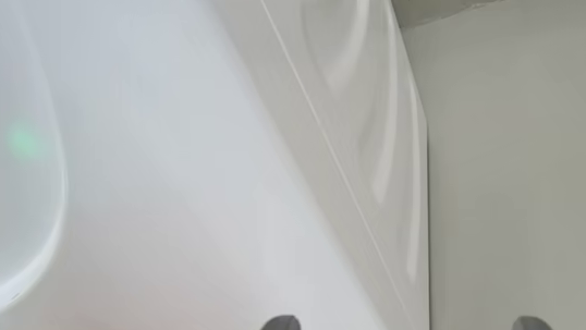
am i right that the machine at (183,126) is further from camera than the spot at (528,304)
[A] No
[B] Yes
A

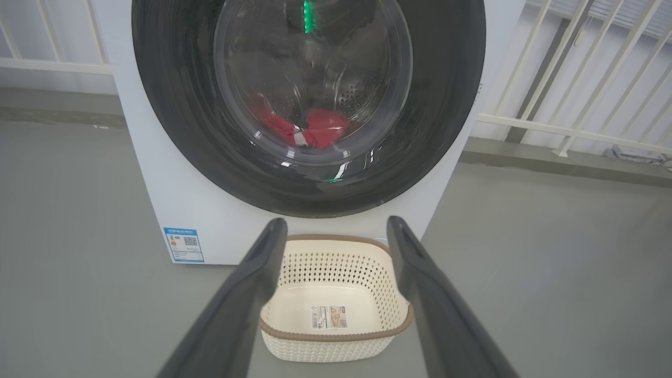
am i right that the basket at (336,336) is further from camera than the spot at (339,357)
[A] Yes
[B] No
B

